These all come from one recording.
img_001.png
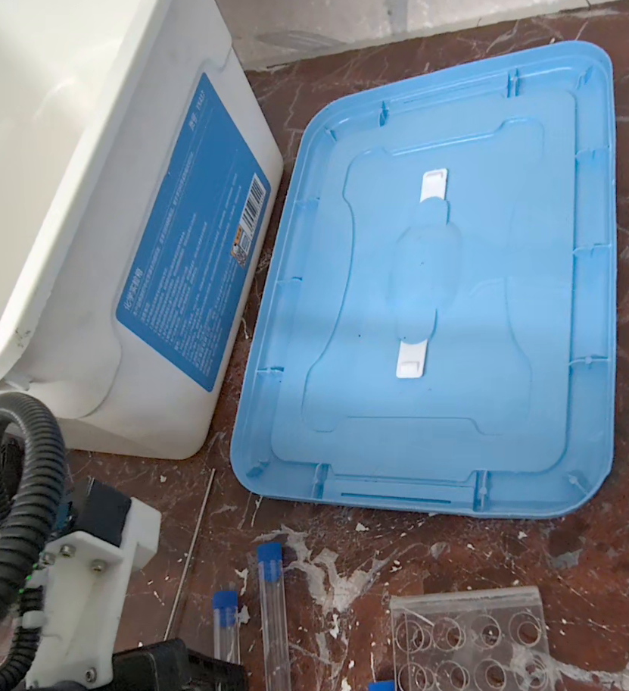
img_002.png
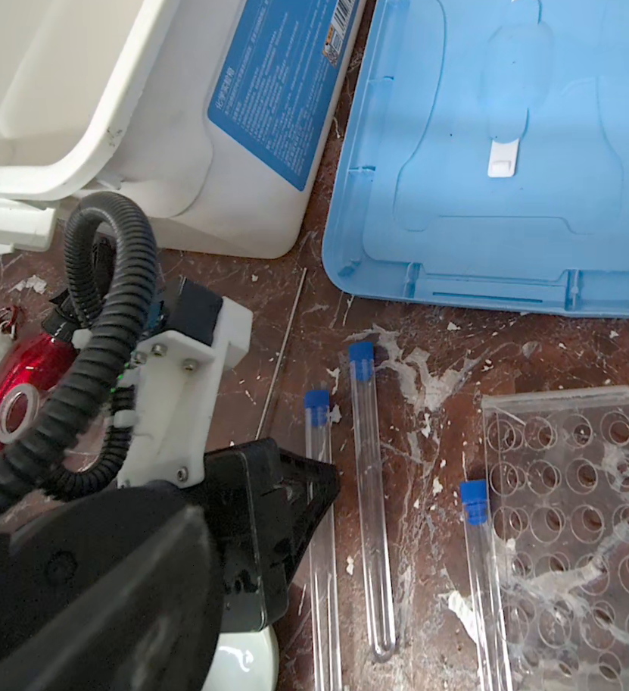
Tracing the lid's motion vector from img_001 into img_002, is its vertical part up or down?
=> Up.
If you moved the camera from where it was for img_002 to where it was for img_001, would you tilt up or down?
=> Up.
